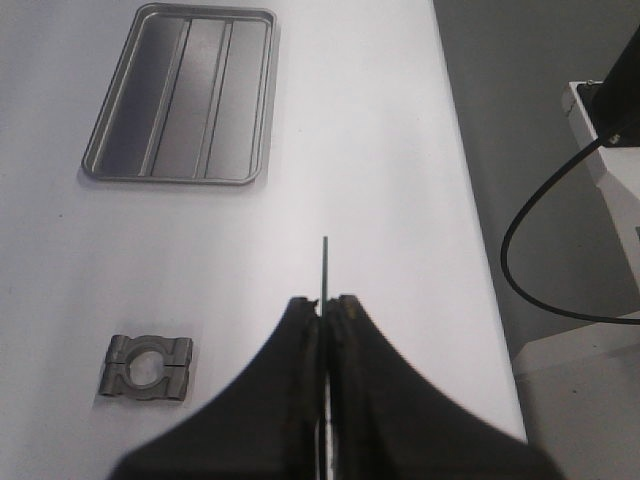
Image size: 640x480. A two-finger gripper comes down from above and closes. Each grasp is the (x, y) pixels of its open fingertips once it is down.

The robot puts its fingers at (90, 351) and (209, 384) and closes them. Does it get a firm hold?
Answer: Yes

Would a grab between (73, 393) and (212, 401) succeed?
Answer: Yes

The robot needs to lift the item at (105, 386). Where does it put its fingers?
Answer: [[139, 420], [158, 324]]

